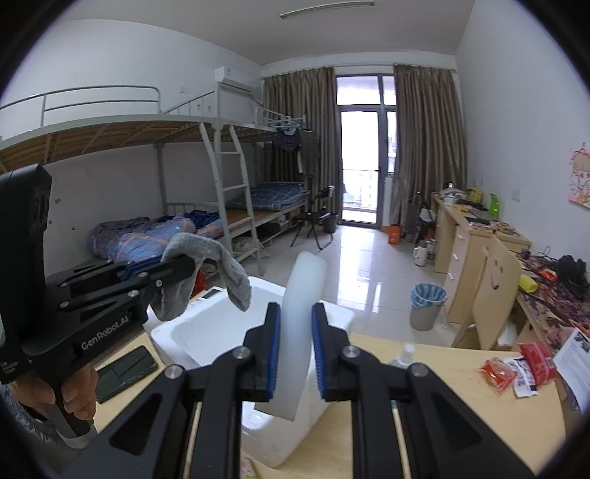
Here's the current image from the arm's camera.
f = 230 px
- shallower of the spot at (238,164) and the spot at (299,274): the spot at (299,274)
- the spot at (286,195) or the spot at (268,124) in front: the spot at (268,124)
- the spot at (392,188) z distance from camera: 3.2 meters
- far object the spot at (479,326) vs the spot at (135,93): the spot at (135,93)
